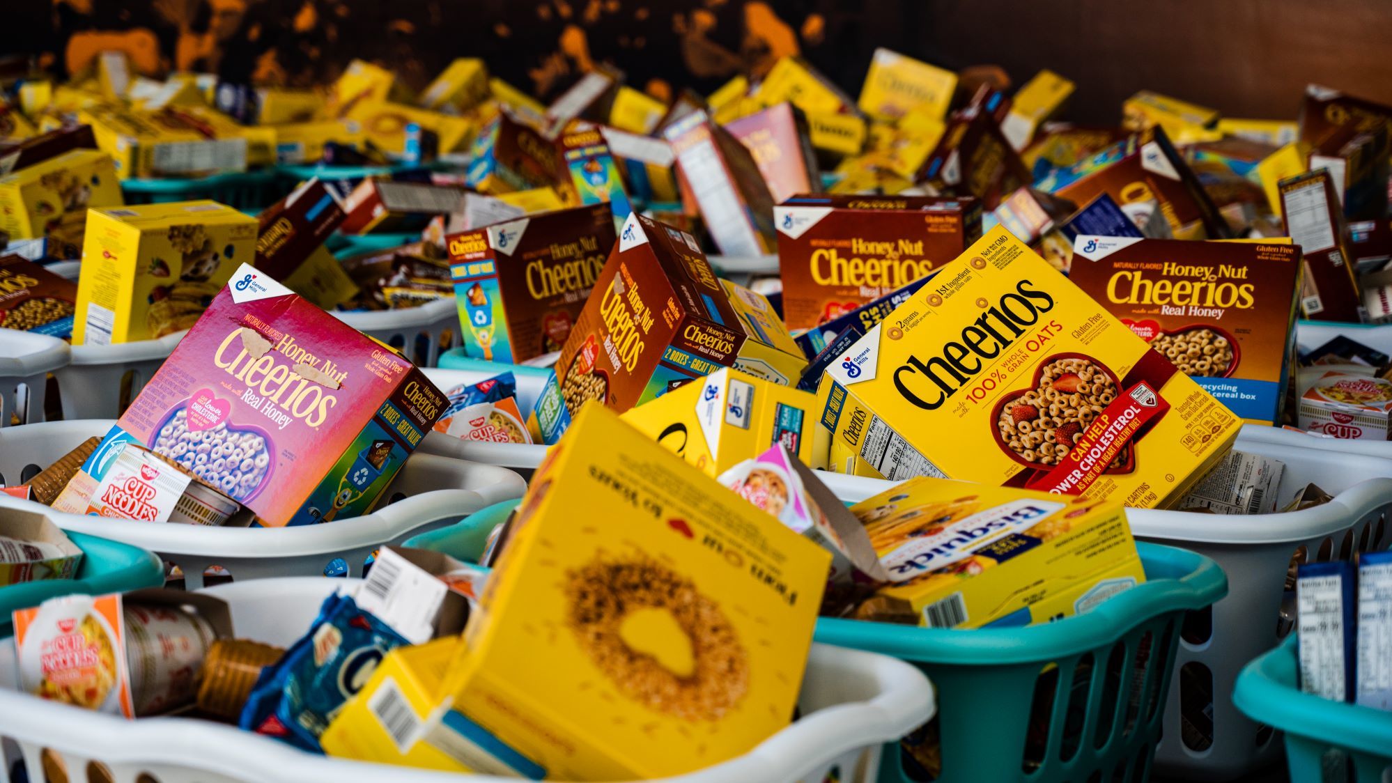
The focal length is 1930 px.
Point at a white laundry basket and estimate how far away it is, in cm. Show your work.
Position in the image: (110, 376)
Opposite edges: (61, 400), (187, 333)
Apparent size = sqrt((187 - 61)^2 + (400 - 333)^2) = 143 px
True size ≈ 16.3 cm
Distance from the camera = focal length * true size / apparent size = 1930 * 16.3 / 143 = 220.0 cm
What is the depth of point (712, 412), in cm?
166.2
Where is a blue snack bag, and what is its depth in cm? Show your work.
Position in the image: (319, 673)
Opposite edges: (262, 733), (373, 616)
Apparent size = sqrt((373 - 262)^2 + (733 - 616)^2) = 161 px
True size ≈ 11.6 cm
Distance from the camera = focal length * true size / apparent size = 1930 * 11.6 / 161 = 139.1 cm
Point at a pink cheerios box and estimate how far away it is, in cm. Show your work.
Position in the image: (284, 406)
Opposite edges: (150, 379), (423, 434)
Apparent size = sqrt((423 - 150)^2 + (434 - 379)^2) = 278 px
True size ≈ 25.8 cm
Distance from the camera = focal length * true size / apparent size = 1930 * 25.8 / 278 = 179.1 cm
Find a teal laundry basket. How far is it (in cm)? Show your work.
Position in the image: (209, 188)
Opposite edges: (121, 191), (287, 191)
Apparent size = 287 - 121 = 166 px
True size ≈ 32.8 cm
Distance from the camera = focal length * true size / apparent size = 1930 * 32.8 / 166 = 381.3 cm
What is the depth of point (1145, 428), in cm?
177.8
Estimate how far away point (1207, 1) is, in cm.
508.4
